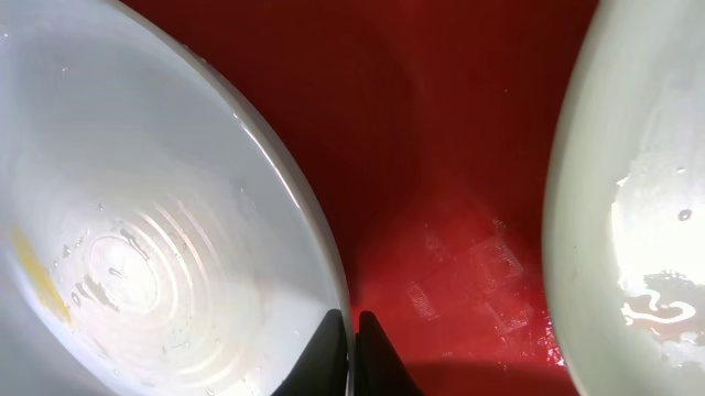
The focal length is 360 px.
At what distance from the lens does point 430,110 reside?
0.081 metres

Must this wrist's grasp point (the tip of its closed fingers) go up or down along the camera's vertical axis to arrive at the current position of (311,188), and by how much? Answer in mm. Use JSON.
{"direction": "up", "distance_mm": 37}

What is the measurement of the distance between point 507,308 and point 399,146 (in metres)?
0.051

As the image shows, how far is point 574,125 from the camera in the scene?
0.224 feet

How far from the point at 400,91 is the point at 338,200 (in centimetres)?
3.3

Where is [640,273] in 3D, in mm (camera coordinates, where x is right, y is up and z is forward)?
(60, -16, 73)

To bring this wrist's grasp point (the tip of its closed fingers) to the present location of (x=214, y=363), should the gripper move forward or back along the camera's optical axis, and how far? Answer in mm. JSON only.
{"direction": "forward", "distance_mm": 37}

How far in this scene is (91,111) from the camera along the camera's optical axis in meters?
0.109

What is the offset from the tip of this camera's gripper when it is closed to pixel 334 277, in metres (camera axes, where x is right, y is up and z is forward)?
(-0.004, 0.011, 0.009)

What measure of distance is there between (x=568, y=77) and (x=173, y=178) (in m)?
0.107

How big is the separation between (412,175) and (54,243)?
14.4 cm

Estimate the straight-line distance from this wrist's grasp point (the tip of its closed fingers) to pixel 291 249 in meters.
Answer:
0.027

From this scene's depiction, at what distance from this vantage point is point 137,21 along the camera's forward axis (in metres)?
0.094

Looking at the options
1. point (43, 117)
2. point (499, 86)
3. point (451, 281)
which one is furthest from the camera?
point (43, 117)

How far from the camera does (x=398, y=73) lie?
8.1 centimetres

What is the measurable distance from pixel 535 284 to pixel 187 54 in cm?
10.7

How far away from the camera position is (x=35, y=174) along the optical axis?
0.129m

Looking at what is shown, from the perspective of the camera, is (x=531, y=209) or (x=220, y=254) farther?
(x=220, y=254)

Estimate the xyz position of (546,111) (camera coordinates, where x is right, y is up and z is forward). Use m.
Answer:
(0.041, 0.018, 0.074)

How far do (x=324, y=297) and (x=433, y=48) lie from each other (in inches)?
2.86

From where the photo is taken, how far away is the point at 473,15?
7.2 centimetres

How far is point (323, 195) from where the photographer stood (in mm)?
97

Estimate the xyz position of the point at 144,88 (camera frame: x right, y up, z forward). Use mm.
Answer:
(-58, 31, 100)

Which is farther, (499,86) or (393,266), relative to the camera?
(393,266)

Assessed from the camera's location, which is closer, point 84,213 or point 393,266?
point 393,266

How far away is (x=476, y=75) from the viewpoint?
0.076m

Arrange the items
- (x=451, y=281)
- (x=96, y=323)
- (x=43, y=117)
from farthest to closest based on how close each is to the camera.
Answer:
(x=96, y=323)
(x=43, y=117)
(x=451, y=281)
